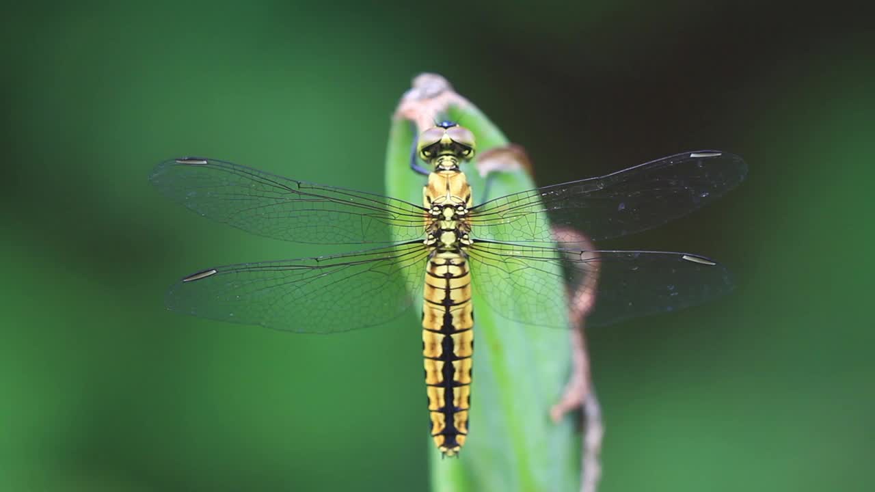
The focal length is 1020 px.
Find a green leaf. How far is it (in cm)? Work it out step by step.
Pixel: (499, 358)
Edges: (449, 108), (530, 489)
Apparent size = √((530 - 449)² + (489 - 108)²) = 390 px
Actual size ≈ 4.2 cm
Distance from the camera = focal length × actual size / apparent size = 1020 × 4.2 / 390 = 11.0 cm
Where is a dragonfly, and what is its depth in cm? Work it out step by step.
Pixel: (447, 253)
Edges: (167, 292), (722, 266)
Apparent size = √((722 - 167)² + (292 - 266)²) = 556 px
Actual size ≈ 6.3 cm
Distance from the camera = focal length × actual size / apparent size = 1020 × 6.3 / 556 = 11.6 cm
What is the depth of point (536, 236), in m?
0.115
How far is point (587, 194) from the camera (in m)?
0.115
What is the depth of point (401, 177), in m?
0.112
